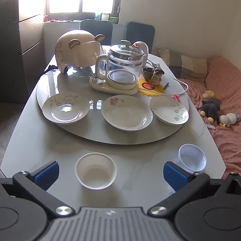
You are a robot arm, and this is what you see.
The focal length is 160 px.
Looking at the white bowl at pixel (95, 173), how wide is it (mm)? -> 122
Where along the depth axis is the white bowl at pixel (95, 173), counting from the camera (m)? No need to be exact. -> 0.49
